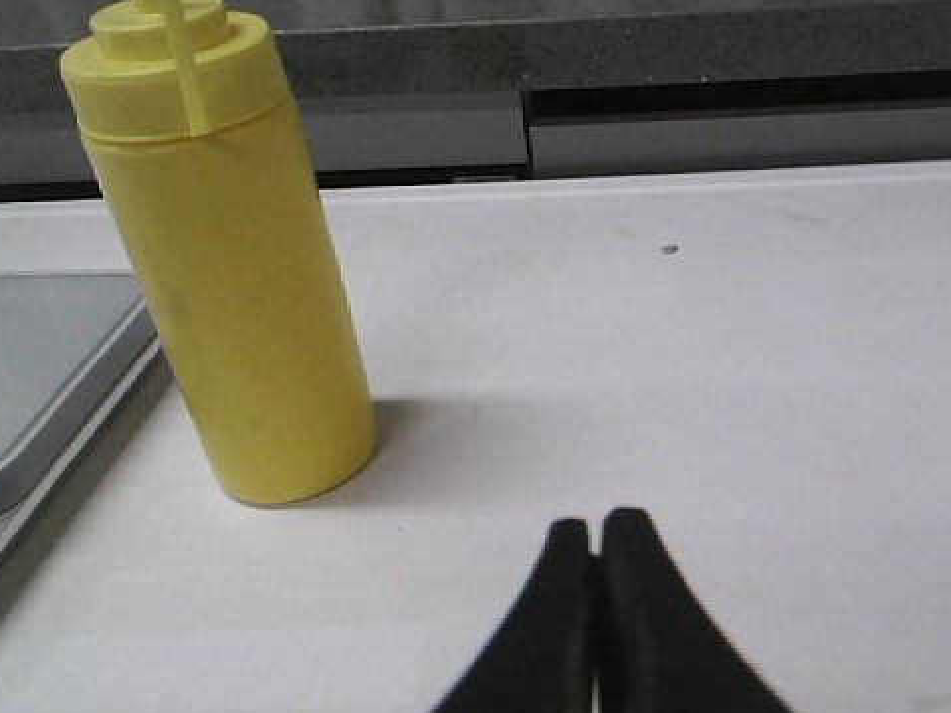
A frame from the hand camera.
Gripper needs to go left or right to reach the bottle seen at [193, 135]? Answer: left
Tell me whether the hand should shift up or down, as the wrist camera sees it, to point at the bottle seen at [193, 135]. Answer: up
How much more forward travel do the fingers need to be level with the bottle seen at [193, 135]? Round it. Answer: 18 cm
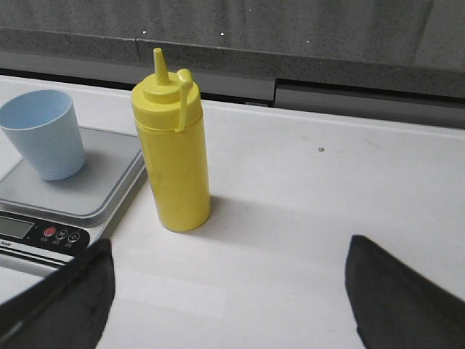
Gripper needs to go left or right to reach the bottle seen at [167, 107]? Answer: left
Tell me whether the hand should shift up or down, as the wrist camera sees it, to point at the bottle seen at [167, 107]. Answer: up
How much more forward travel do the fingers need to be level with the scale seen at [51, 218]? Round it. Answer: 25 cm
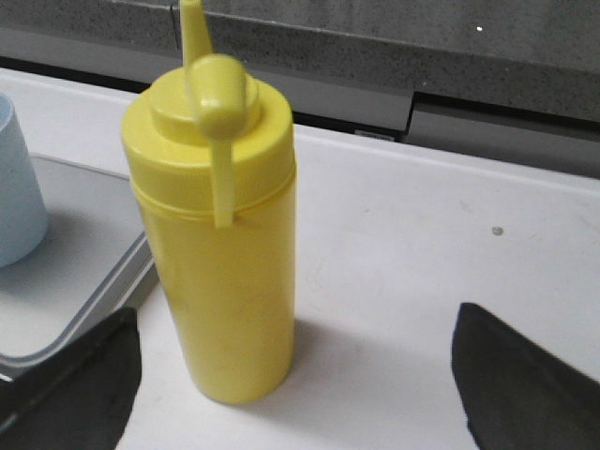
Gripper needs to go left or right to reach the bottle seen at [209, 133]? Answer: left
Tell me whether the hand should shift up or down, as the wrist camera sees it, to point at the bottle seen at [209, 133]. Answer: up
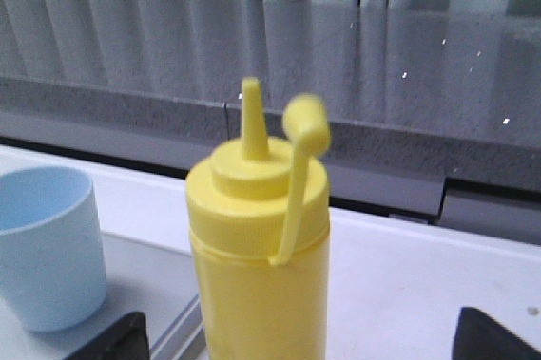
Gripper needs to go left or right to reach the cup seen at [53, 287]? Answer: left
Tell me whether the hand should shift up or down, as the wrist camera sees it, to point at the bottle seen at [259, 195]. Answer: up
